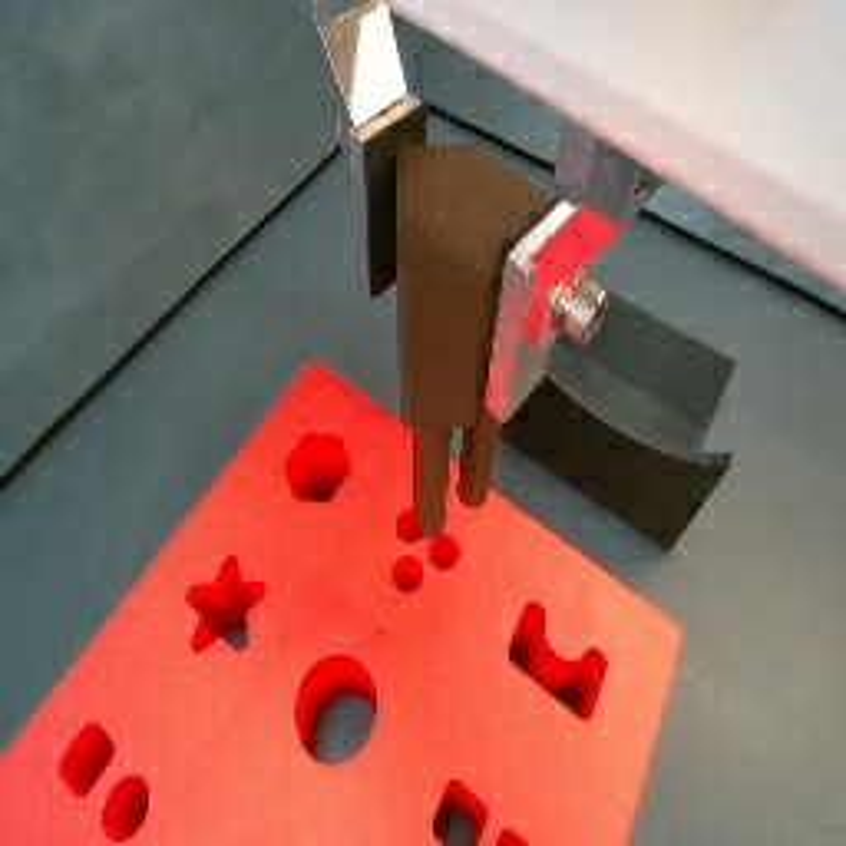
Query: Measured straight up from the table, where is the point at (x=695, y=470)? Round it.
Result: 0.06 meters
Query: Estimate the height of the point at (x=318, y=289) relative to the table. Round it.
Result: 0.00 meters
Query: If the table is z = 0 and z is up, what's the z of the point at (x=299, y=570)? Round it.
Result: 0.05 meters
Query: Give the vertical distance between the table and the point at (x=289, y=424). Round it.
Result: 0.05 meters
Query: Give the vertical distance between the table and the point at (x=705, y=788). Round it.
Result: 0.00 meters
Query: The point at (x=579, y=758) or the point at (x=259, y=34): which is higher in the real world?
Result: The point at (x=259, y=34)
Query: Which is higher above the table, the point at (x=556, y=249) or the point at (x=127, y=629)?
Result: The point at (x=556, y=249)
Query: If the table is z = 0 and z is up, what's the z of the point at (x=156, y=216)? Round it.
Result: 0.04 meters
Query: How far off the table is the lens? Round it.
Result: 0.28 meters
